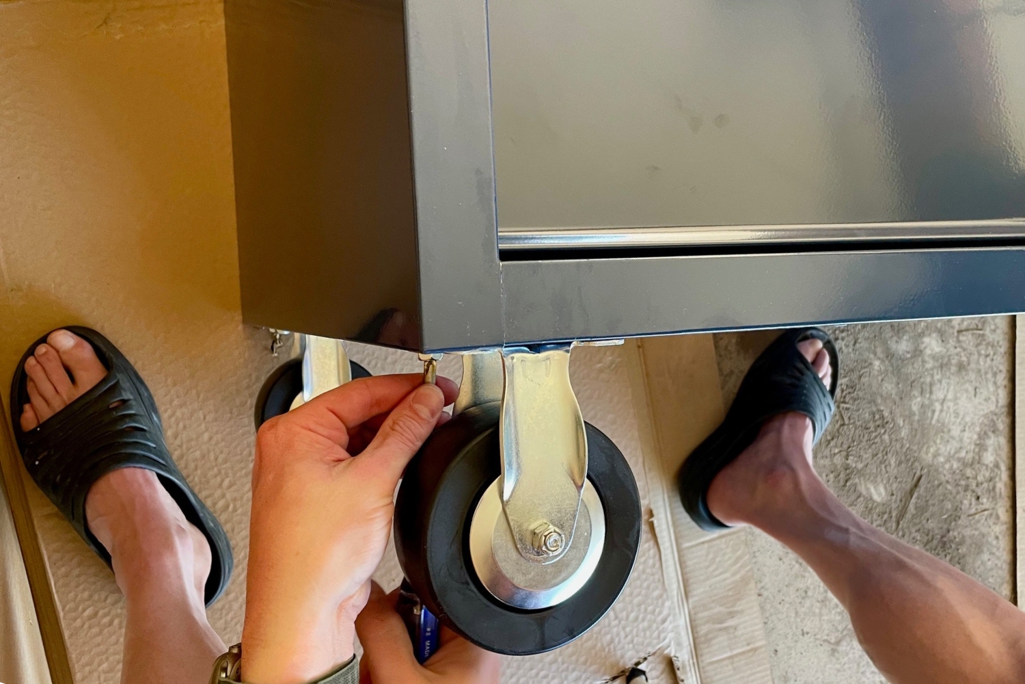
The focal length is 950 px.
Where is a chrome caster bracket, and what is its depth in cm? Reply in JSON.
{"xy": [533, 443], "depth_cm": 51.5}
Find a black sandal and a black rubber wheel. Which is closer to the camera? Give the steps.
Black sandal: at (108, 450), depth ≈ 77.8 cm
Black rubber wheel: at (448, 536), depth ≈ 50.5 cm
Depths: 50.5 < 77.8
Closer to the camera: black rubber wheel
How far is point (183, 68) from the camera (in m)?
0.788
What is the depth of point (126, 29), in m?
0.774
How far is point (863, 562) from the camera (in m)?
0.817
